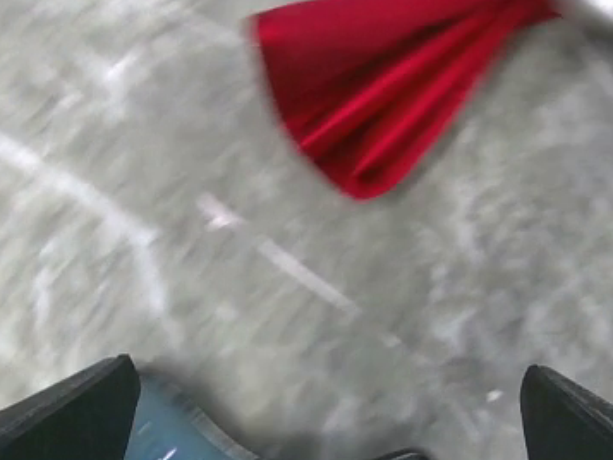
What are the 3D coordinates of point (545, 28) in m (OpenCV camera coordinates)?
(0.128, -0.108, 0.363)

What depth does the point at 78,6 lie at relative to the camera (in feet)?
1.234

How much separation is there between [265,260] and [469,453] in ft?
0.449

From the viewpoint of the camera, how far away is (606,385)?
1.026 ft

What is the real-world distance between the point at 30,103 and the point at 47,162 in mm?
33

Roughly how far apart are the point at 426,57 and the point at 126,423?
0.251 metres

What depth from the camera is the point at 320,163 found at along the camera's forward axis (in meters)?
0.345

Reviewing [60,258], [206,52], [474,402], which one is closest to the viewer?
[474,402]

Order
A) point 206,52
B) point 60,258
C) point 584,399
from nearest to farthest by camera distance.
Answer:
point 584,399
point 60,258
point 206,52

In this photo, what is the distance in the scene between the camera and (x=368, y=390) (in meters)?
0.317

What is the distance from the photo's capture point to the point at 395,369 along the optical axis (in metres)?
0.319

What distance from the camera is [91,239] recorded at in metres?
0.342

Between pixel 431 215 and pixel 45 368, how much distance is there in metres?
0.203

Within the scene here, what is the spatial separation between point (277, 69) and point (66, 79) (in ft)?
0.371

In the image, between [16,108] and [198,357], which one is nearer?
[198,357]

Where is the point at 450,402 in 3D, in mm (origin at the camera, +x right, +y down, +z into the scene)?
(70, 83, 314)

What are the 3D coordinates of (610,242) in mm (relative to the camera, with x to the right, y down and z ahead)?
(154, 6, 331)

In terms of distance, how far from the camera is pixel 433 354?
0.320 meters

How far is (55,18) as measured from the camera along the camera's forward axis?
0.375 metres

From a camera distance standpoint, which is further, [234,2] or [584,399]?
[234,2]

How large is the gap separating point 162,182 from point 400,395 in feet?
0.523

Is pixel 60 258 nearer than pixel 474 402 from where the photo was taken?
No

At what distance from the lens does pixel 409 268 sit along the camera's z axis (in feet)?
1.089
